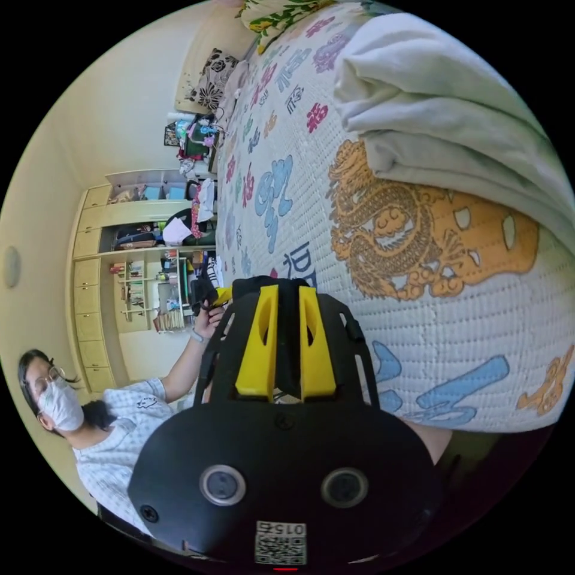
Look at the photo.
1. Hey, which is nearer the camera, the orange dragon motif at pixel column 413, row 239 or the surface at column 152, row 304?
The orange dragon motif at pixel column 413, row 239
2. Tell me how far it is between the surface at column 230, row 228 and the surface at column 246, row 203. Roughly is fine.
19 cm
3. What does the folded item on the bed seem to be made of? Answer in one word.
Fabric
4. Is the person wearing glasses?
Yes, the person is wearing glasses.
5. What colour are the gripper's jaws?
Bright yellow
